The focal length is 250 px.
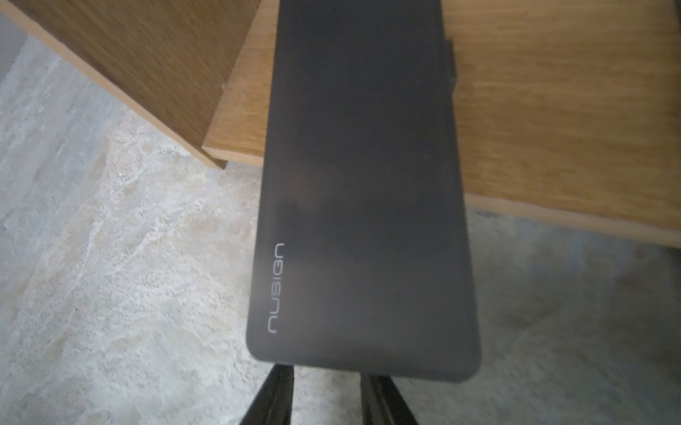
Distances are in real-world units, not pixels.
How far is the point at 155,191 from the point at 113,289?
0.226ft

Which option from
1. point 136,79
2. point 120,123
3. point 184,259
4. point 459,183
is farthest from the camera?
point 120,123

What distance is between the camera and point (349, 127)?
0.104 meters

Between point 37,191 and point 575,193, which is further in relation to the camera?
point 37,191

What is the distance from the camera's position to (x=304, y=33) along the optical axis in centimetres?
12.0

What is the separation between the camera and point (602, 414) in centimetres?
9.2

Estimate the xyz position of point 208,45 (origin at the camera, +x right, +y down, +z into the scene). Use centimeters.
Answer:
(-7.6, -9.0, 14.2)

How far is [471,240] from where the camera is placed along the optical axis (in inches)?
4.65

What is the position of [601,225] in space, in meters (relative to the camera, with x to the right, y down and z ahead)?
(0.093, 0.004, 0.093)

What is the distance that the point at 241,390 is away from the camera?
0.122 metres

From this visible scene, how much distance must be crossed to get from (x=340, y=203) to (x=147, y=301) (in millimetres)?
148

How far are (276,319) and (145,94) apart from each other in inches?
4.63

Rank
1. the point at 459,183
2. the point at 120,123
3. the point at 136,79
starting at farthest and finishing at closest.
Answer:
1. the point at 120,123
2. the point at 136,79
3. the point at 459,183

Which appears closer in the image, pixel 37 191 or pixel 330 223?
pixel 330 223

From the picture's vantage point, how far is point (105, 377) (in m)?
0.143

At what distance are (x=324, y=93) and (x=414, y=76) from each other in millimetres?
38

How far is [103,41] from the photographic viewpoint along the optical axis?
9.8cm

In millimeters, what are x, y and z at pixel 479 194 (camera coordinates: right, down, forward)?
(56, -6, 104)

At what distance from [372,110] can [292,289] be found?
2.90 inches

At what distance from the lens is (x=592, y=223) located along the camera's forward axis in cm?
9.4

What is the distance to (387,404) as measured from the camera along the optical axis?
0.071 metres

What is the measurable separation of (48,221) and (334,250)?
0.268 m

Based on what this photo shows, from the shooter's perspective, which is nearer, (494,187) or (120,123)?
(494,187)
